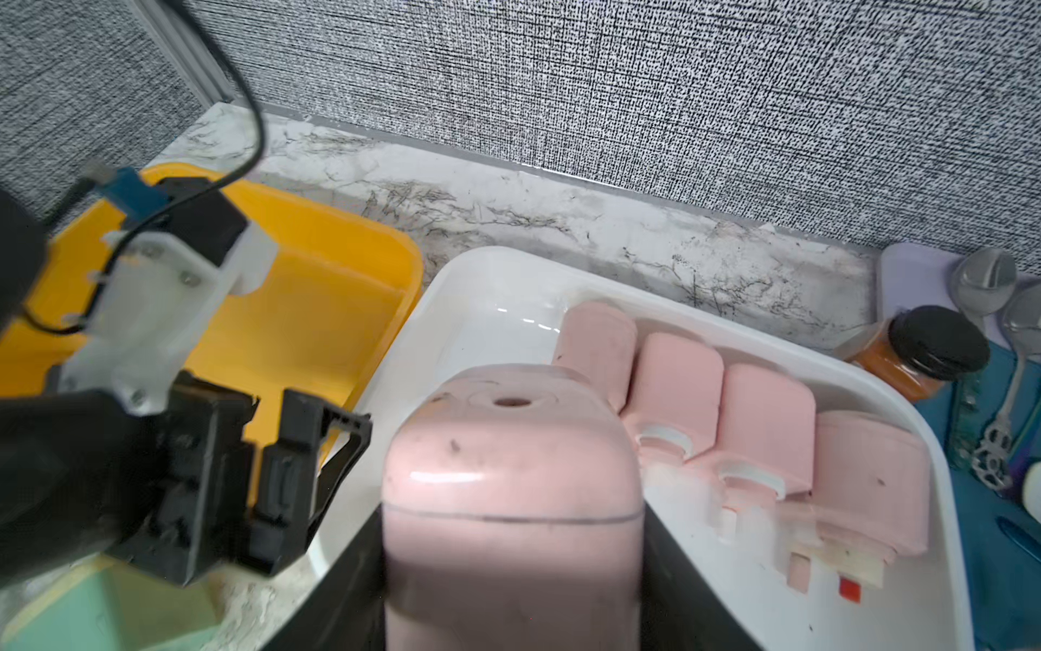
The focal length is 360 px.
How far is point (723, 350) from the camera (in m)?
0.27
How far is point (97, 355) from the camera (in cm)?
14.5
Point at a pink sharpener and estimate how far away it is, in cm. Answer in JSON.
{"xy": [493, 566], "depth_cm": 6.4}
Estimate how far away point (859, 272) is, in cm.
37.3
